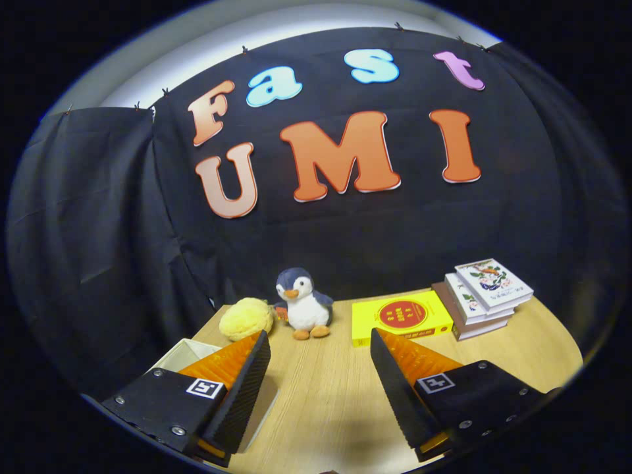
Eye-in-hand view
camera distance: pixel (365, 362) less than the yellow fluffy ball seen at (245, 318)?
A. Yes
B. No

A. Yes

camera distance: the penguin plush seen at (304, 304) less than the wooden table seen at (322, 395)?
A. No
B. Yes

A. No

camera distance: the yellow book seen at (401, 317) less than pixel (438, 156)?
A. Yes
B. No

A. Yes

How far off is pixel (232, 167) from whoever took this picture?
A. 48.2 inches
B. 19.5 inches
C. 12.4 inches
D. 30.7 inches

D. 30.7 inches

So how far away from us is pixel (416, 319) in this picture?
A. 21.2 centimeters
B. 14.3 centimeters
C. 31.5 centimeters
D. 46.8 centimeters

D. 46.8 centimeters

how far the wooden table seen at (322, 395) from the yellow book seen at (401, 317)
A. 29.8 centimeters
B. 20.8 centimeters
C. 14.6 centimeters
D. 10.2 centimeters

A. 29.8 centimeters

